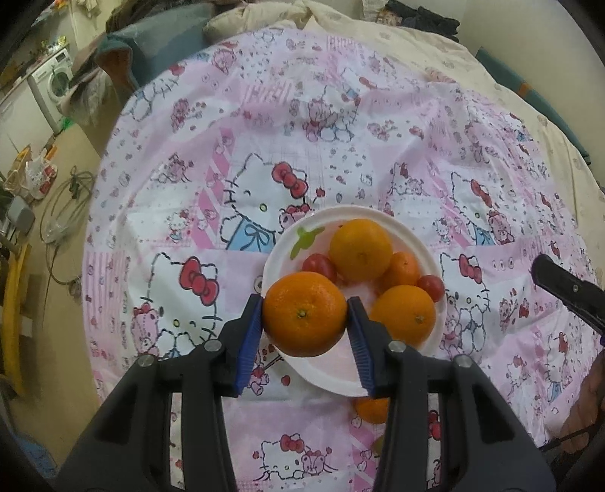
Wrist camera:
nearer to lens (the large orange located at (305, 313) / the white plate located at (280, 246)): The large orange.
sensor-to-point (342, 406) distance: 182 millimetres.
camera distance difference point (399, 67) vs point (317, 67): 143 millimetres.
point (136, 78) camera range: 207 millimetres.
